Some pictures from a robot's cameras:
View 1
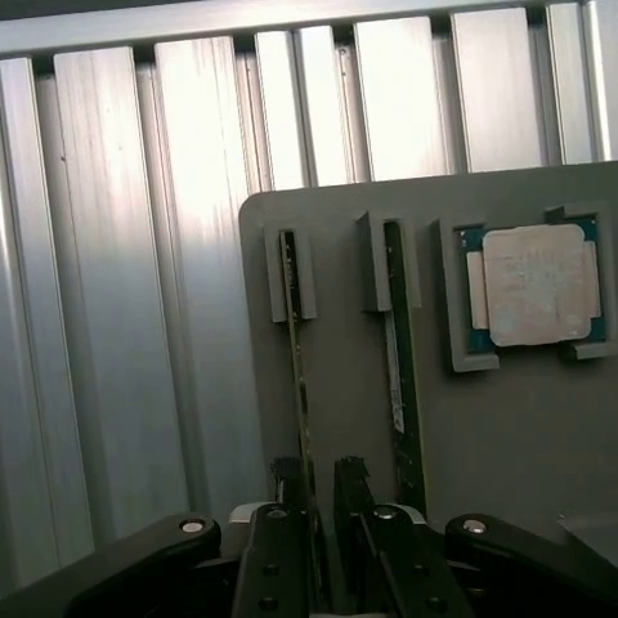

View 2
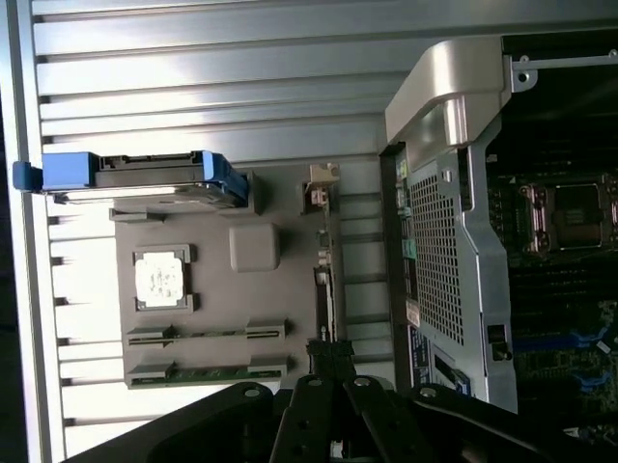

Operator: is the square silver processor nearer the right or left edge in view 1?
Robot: Right.
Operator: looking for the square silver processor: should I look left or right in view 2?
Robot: Left.
